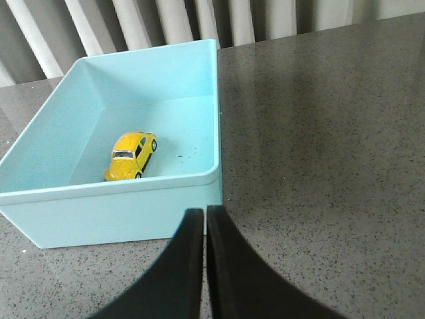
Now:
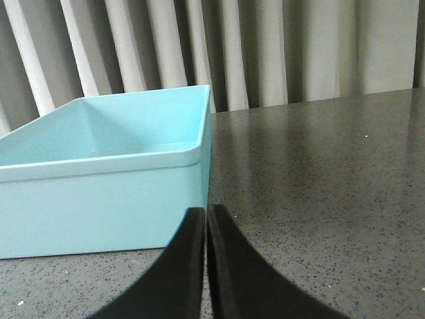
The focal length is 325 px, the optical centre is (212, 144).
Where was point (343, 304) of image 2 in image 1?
[342, 297]
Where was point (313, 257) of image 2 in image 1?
[318, 247]
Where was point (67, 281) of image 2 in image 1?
[111, 272]
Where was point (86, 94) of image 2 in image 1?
[83, 39]
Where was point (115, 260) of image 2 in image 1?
[148, 249]
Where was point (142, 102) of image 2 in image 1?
[145, 60]
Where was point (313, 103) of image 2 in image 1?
[324, 34]
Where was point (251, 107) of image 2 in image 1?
[257, 40]
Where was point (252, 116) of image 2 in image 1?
[258, 55]
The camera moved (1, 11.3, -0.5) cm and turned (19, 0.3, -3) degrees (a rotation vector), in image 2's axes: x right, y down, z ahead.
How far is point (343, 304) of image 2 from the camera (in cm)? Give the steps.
Same point in image 1: (342, 297)
Lens distortion: small
Without the rotation = (342, 297) rotated by (-19, -0.3, 3) degrees = (361, 469)
Disparity in y = 469 - 304 = 165 px
Pixels from centre = 469 - 144 = 325 px
Depth = (focal length · move down - pixels from centre · move ahead) / disparity = (325 · 11.3 - 325 · (-0.5)) / 165 = (3672.5 - (-162.5)) / 165 = 3835 / 165 = 23.2 cm
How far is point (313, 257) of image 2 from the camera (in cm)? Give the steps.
Same point in image 1: (318, 247)
Lens distortion: small
Without the rotation = (318, 247) rotated by (-19, -0.3, 3) degrees = (326, 392)
Disparity in y = 392 - 257 = 135 px
Pixels from centre = 392 - 144 = 248 px
Depth = (focal length · move down - pixels from centre · move ahead) / disparity = (325 · 11.3 - 248 · (-0.5)) / 135 = (3672.5 - (-124)) / 135 = 3796.5 / 135 = 28.1 cm
